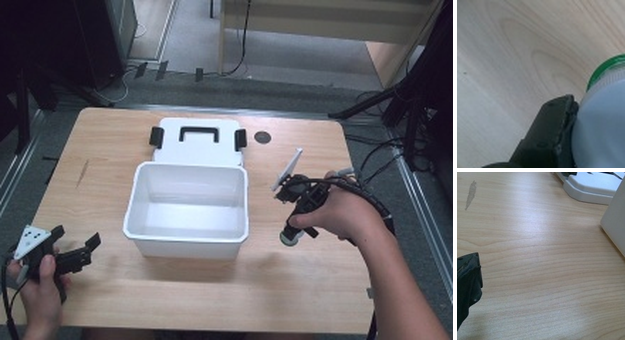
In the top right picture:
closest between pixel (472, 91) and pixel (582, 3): pixel (582, 3)
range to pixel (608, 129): 8.6 centimeters
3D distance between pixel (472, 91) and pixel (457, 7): 5.9 centimeters
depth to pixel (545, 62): 22.7 centimeters
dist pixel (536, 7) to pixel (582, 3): 3.1 centimeters
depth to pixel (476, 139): 25.4 centimeters
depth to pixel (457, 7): 23.5 centimeters
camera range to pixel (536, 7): 22.0 centimeters
